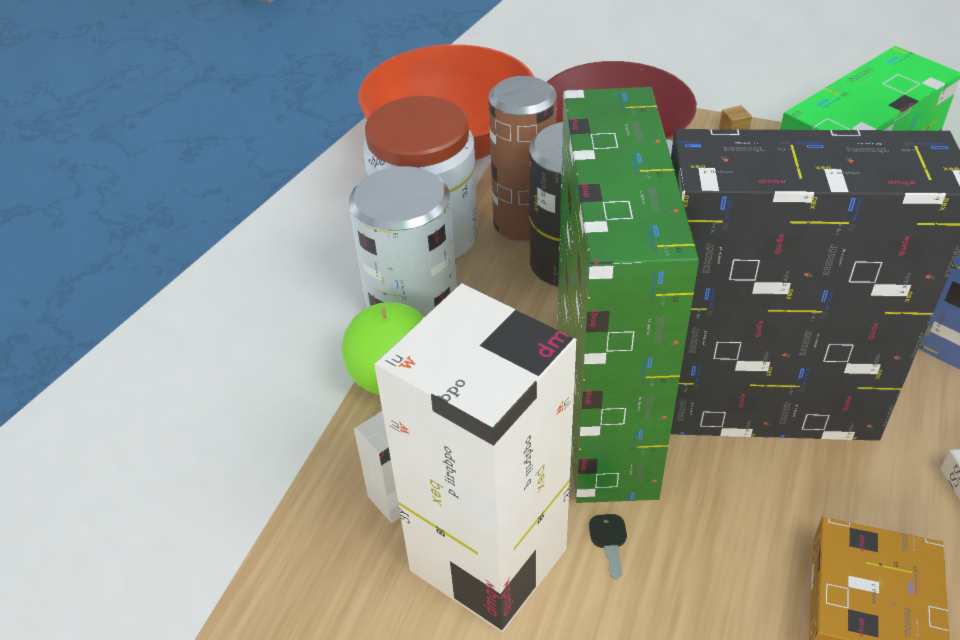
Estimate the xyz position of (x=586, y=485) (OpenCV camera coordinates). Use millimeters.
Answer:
(69, 107, 618)

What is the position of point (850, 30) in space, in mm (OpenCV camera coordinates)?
(409, -319, 1054)

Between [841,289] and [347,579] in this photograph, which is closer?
[841,289]

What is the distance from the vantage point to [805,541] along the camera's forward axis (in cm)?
60.6

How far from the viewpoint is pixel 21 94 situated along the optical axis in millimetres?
2512

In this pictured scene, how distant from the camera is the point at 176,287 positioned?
798mm

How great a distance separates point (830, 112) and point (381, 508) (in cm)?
51.1

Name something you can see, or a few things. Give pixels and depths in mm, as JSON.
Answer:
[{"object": "can", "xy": [404, 237], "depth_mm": 679}, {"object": "block", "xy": [735, 118], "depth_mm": 905}]

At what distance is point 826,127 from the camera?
80.5cm

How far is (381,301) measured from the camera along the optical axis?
2.396 feet

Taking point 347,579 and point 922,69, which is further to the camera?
point 922,69

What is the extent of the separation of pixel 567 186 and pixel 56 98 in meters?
2.273

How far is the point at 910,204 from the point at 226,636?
0.464 m

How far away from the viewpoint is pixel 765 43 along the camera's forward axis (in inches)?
41.01

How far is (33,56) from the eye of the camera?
265.3 centimetres

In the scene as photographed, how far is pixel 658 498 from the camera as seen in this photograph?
63.0 centimetres

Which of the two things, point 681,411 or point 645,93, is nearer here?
point 645,93

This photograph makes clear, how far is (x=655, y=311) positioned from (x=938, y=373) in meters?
0.313
